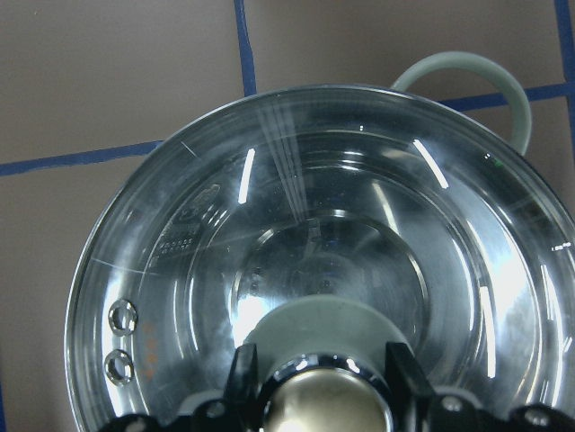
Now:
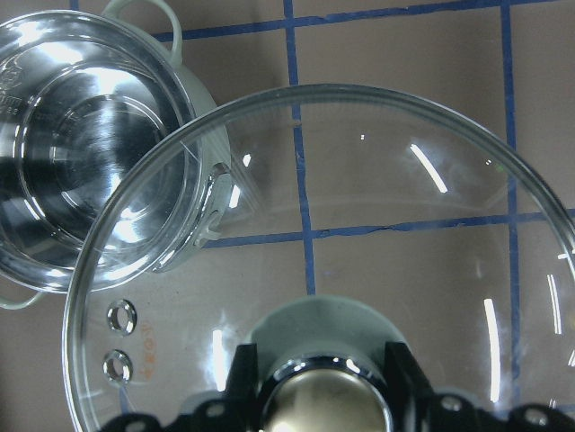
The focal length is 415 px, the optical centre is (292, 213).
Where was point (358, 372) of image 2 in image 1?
moved
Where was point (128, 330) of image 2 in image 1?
moved
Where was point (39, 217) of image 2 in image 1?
hidden
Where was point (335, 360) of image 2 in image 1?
moved
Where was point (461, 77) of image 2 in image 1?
out of view
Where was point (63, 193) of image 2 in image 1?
hidden
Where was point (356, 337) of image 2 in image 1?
moved
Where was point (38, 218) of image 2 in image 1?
hidden
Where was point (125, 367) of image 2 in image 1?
moved
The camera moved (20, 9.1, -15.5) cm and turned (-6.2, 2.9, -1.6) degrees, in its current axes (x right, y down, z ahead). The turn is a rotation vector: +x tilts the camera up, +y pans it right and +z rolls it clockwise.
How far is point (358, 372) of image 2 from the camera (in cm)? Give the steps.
In image 1: it moved, so can't triangulate
Depth by eye ≈ 13.7 cm
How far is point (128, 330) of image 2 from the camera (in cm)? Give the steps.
In image 1: it moved, so can't triangulate
Depth by eye ≈ 24.1 cm
